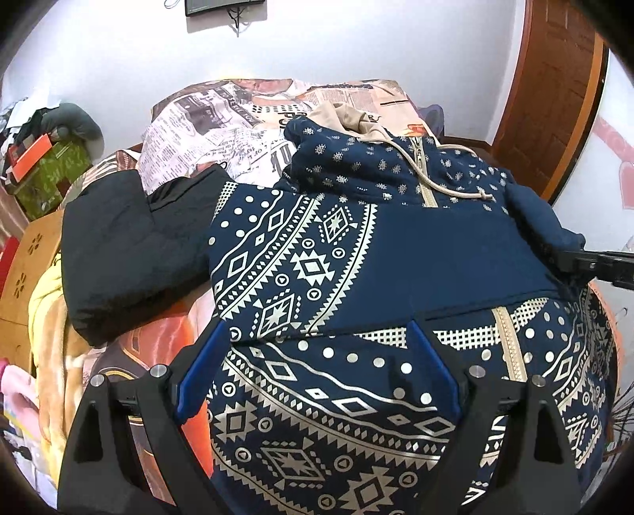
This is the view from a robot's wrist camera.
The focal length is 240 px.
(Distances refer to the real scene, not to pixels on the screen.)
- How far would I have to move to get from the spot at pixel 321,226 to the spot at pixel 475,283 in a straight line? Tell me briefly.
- The distance is about 151 mm.
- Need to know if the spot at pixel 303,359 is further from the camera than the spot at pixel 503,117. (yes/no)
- No.
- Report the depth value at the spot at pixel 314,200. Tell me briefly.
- It's roughly 245 mm from the lens.
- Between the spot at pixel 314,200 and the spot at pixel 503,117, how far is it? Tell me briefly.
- I'd say 2220 mm.
